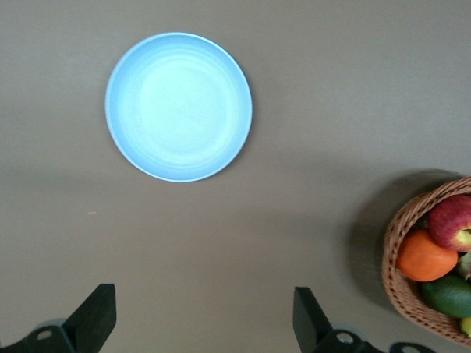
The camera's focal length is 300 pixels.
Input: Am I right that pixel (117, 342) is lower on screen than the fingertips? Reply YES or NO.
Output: YES.
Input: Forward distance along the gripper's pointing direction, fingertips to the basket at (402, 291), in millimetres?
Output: 284 millimetres.
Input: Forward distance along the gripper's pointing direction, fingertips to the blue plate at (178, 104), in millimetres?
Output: 278 millimetres.
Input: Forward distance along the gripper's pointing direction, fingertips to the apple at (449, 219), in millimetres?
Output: 214 millimetres.
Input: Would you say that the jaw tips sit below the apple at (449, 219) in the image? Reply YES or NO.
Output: YES.
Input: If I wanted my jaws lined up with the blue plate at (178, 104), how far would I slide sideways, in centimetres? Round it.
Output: 5 centimetres to the left.
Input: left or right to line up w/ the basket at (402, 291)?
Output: Right.
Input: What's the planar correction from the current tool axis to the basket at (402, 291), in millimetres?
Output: 282 millimetres to the right, 119 millimetres down.
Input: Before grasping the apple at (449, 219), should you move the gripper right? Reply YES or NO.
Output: YES.
